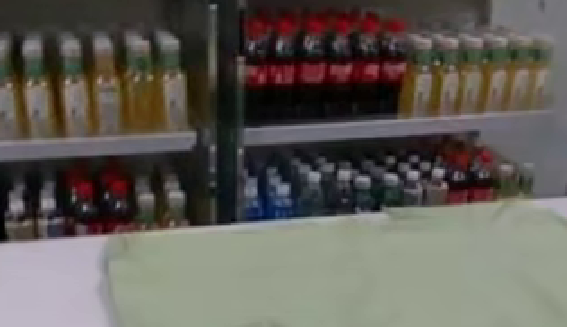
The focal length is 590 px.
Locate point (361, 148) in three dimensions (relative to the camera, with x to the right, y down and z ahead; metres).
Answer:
(0.222, -0.039, 1.758)

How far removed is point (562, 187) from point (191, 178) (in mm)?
1015

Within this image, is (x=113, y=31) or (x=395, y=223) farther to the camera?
(x=113, y=31)

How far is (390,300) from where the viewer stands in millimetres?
524

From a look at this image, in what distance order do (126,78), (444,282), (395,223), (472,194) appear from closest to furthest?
(444,282) → (395,223) → (126,78) → (472,194)

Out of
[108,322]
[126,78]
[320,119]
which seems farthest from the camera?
[320,119]

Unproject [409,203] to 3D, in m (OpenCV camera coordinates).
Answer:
(0.328, 0.109, 1.584)

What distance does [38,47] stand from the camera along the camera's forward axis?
1220 millimetres

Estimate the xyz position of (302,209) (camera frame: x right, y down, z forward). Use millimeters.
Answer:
(45, 117, 1497)

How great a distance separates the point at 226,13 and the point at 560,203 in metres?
0.727

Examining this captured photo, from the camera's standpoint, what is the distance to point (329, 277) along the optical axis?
1.836 ft

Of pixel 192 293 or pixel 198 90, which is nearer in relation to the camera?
pixel 192 293

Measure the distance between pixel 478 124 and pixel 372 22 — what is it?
0.382 metres

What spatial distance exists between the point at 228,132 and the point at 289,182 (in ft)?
1.038

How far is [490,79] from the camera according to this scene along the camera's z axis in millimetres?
1589

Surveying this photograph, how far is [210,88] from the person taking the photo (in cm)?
125.2

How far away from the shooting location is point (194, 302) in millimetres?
499

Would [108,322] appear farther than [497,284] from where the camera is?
No

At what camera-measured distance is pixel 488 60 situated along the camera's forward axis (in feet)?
5.178

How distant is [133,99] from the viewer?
130.2cm

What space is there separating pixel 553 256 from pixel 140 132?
3.064 ft

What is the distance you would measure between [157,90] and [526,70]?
958 mm

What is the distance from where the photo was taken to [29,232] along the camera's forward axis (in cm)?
126.4
